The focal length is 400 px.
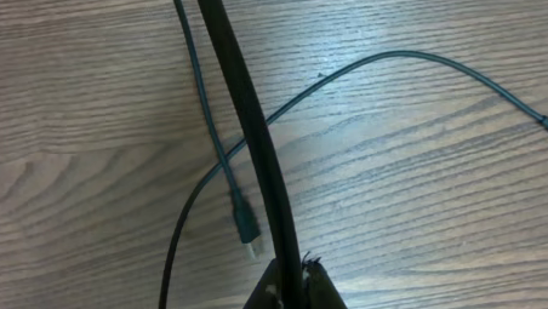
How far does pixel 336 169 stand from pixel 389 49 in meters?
0.091

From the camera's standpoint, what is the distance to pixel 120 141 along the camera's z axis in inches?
10.85

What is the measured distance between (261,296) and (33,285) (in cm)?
28.3

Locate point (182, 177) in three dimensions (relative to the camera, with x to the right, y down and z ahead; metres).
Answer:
(-0.063, 0.016, 0.280)

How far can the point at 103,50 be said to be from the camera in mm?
266

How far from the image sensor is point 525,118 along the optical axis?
27.3cm

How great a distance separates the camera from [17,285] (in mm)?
292

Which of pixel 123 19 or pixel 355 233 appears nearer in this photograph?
pixel 123 19

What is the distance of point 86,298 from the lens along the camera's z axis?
294mm

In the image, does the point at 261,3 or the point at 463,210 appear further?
the point at 463,210

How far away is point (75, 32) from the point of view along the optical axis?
0.866 feet

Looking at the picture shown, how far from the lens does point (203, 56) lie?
0.874 ft

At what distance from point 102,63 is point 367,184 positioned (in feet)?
0.655

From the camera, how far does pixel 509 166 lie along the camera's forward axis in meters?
0.278

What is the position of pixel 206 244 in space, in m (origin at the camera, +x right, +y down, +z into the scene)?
(-0.047, 0.064, 0.287)

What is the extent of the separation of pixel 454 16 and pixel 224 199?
0.205 m

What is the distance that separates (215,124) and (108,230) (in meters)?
0.107

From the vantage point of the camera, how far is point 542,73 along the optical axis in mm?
268

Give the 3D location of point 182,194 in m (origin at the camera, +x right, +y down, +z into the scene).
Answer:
(-0.063, 0.028, 0.281)

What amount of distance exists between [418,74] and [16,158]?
0.925ft

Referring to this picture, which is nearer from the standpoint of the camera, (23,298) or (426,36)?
(426,36)
